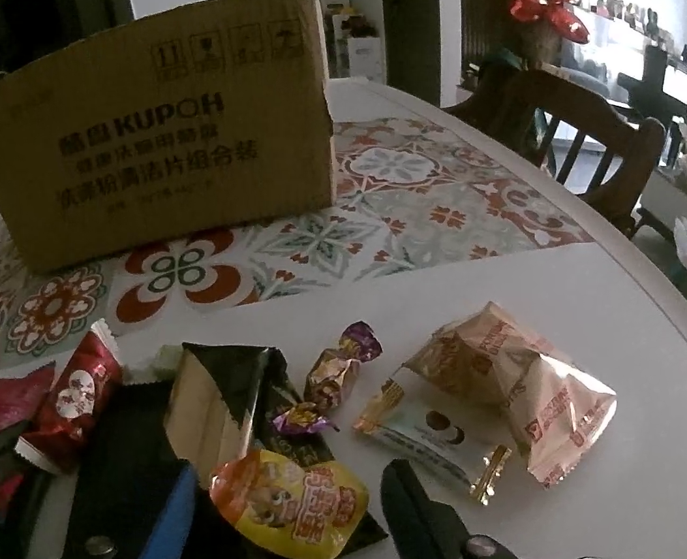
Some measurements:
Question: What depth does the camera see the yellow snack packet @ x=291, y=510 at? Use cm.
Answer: 9.7cm

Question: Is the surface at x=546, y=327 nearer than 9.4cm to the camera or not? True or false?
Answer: false

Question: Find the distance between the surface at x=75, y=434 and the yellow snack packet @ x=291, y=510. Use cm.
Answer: 9.5cm

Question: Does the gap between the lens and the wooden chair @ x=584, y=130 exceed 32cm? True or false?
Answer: true

